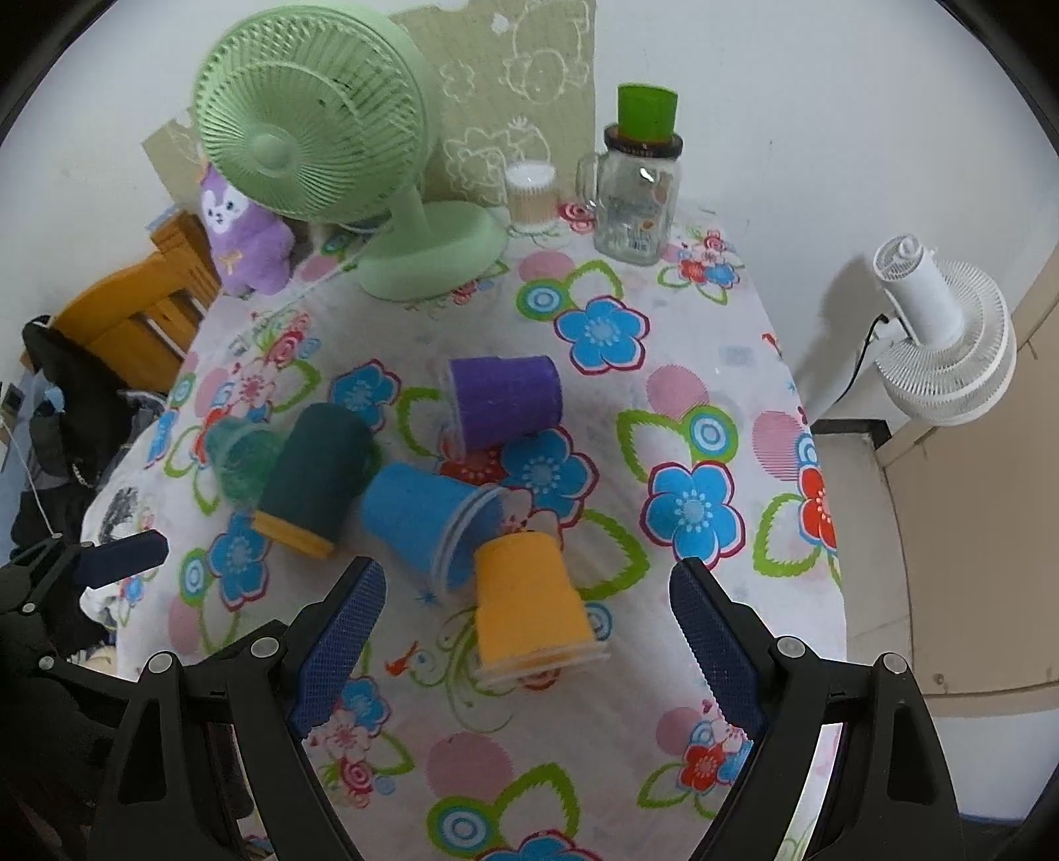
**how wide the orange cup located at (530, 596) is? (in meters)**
0.058 m

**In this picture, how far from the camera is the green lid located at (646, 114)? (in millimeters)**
239 mm

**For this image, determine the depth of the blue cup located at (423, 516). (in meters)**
0.221 m

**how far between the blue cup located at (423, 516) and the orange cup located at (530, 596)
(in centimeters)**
7.3 cm

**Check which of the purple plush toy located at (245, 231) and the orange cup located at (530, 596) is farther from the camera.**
the purple plush toy

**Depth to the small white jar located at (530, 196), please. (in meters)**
0.371 m

